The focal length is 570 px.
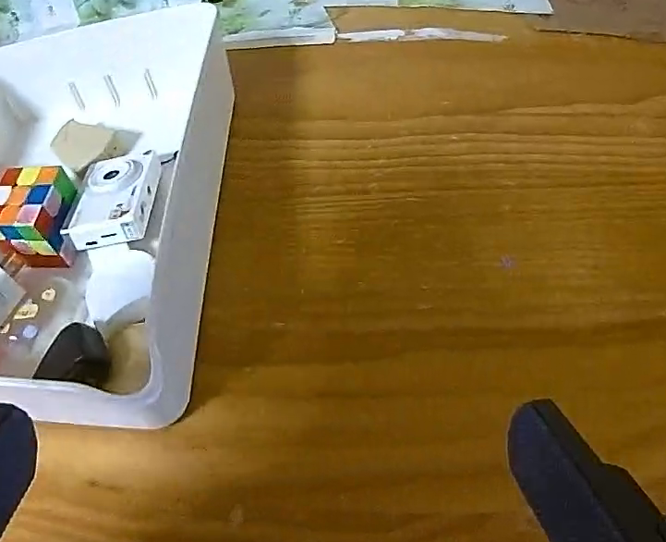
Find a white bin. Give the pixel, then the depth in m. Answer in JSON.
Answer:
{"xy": [206, 180], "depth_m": 0.364}

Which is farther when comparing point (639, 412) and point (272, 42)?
point (272, 42)

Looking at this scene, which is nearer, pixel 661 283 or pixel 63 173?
pixel 661 283

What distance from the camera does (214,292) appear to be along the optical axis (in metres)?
0.363

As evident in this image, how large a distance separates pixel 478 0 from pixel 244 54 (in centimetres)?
24.0

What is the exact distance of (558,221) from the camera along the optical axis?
36.5 cm

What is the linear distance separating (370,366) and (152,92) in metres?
0.314

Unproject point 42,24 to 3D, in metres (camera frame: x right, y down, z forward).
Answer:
(-0.352, -0.301, 0.585)

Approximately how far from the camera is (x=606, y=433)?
0.943 feet

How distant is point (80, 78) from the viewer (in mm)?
454

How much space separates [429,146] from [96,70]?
293 mm

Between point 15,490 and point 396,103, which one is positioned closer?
point 15,490

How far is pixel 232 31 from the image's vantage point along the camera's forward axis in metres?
0.521

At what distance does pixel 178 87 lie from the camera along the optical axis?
467mm

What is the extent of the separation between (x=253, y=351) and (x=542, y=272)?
0.187 meters

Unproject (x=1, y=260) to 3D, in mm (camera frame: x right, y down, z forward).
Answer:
(-247, -6, 375)

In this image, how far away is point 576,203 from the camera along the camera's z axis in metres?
0.371

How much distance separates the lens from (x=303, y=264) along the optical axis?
36.8 centimetres
